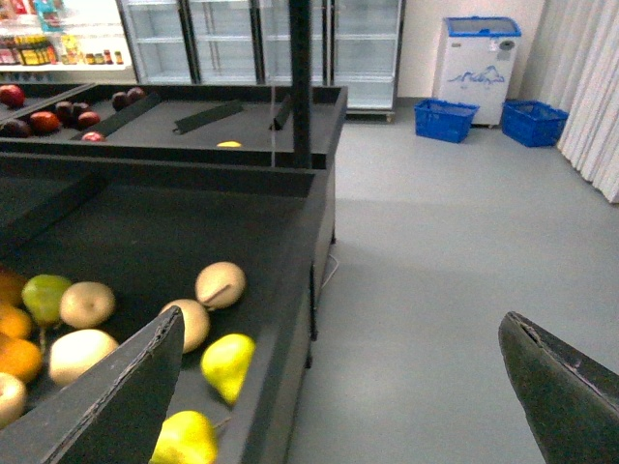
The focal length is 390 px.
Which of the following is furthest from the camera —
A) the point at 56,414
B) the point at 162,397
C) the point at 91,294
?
the point at 91,294

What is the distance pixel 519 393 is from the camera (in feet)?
0.302

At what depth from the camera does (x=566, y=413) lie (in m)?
0.077

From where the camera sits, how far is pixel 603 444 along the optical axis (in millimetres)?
69

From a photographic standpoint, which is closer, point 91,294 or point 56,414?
point 56,414

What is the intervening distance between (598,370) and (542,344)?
1.1cm

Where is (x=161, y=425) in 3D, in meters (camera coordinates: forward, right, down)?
(0.088, -0.034, 0.044)

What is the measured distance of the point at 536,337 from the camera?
8.6 centimetres

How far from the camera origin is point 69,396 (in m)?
0.068

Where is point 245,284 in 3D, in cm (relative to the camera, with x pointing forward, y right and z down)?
(67.2, -11.2, 8.4)

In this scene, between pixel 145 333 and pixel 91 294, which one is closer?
pixel 145 333

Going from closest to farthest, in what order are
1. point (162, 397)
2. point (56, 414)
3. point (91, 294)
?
point (56, 414) < point (162, 397) < point (91, 294)

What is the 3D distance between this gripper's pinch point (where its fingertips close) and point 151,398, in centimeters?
4.7

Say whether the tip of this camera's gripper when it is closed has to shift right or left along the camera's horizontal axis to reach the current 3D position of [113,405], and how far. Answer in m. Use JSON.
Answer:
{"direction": "left", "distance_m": 0.044}

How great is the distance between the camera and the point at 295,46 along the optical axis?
0.807 metres

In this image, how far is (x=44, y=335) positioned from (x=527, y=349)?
2.297ft

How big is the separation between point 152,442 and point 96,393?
24mm

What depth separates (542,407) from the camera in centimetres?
8.4

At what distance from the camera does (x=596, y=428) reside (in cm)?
7.1

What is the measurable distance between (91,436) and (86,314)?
24.02 inches

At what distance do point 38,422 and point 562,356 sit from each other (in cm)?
9.9

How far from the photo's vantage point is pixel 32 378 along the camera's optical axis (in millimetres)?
520

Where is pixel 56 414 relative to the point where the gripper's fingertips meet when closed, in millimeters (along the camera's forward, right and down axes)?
(-36, -50, 7)

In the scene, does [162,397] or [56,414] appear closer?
[56,414]

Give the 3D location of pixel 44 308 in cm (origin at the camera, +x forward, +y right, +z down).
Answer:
(59.5, -41.4, 11.3)

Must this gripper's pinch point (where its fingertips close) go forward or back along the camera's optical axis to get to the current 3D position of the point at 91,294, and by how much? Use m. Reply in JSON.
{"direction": "forward", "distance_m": 0.501}
